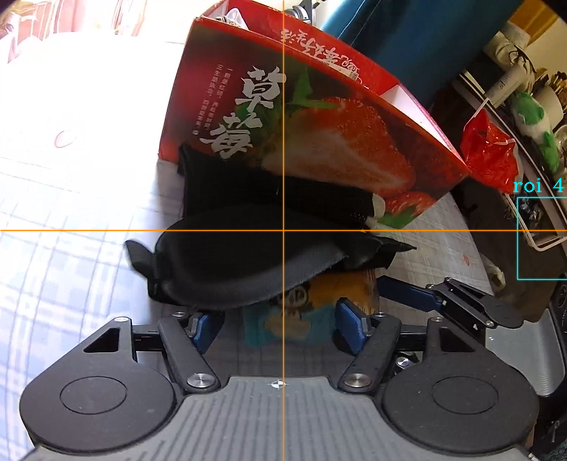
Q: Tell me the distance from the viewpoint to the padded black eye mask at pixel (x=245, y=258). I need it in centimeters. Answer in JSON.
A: {"estimate_cm": 14.5}
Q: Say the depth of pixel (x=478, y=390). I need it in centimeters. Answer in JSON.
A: {"estimate_cm": 4.5}
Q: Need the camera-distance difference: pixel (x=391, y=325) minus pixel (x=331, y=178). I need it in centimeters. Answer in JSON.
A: {"estimate_cm": -15.1}
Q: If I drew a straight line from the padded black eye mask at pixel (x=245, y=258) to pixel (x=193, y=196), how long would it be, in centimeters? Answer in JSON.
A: {"estimate_cm": 6.7}
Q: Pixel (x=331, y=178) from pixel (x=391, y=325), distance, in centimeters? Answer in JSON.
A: {"estimate_cm": 17.6}
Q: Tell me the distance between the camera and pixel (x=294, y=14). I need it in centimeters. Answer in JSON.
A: {"estimate_cm": 119.3}
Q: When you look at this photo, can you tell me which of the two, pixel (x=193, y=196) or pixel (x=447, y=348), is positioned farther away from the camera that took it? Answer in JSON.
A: {"estimate": "pixel (x=193, y=196)"}
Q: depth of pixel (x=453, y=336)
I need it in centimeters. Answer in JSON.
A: {"estimate_cm": 7.5}
